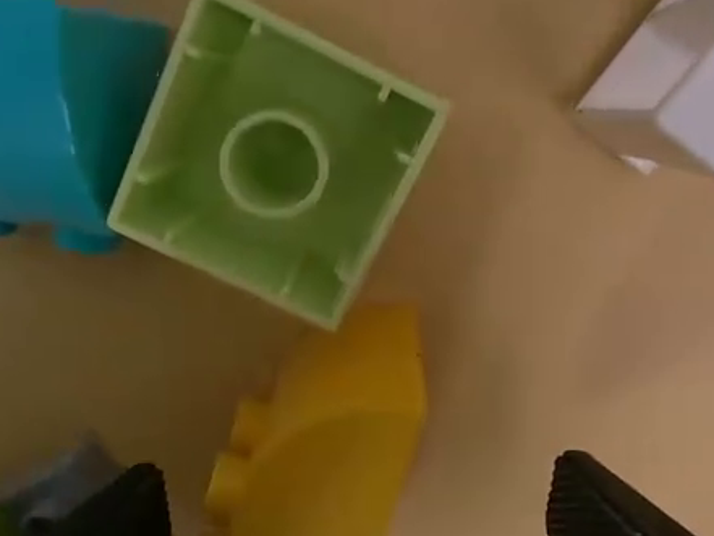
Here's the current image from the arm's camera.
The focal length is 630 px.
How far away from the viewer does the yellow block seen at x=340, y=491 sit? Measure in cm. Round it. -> 8 cm.
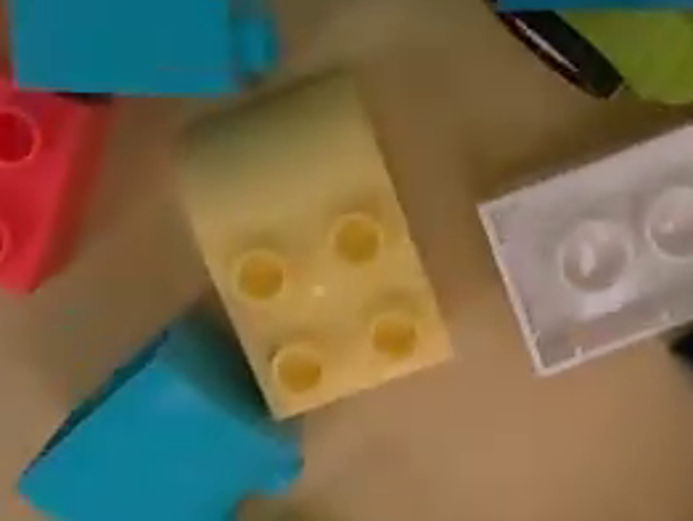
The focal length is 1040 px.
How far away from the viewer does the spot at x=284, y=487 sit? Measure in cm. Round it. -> 20 cm.
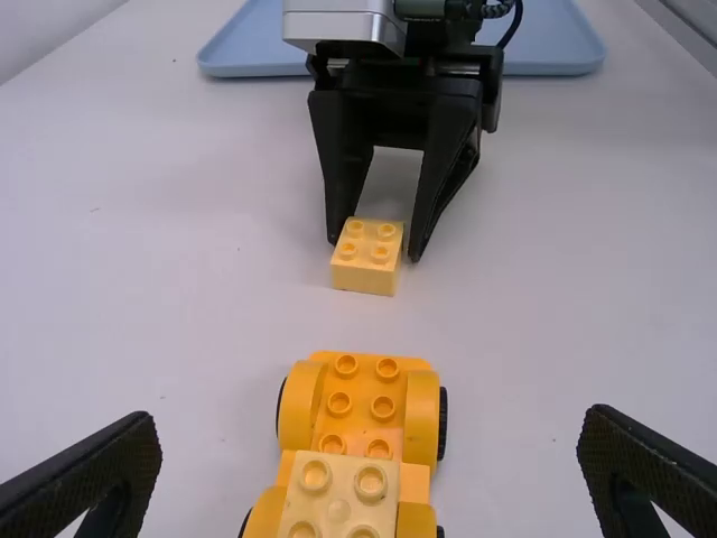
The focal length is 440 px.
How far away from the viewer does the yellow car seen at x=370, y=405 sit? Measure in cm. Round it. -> 16 cm.
